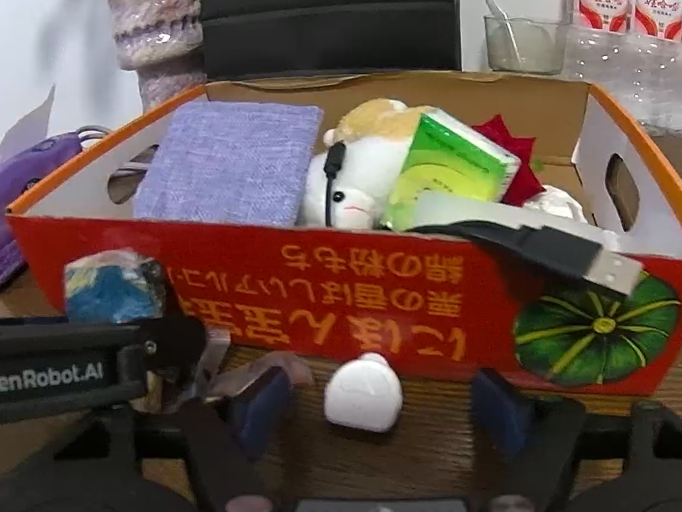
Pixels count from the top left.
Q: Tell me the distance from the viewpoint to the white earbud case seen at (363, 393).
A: 158 millimeters.
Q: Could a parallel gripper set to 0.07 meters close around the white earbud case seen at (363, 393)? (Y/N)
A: Y.
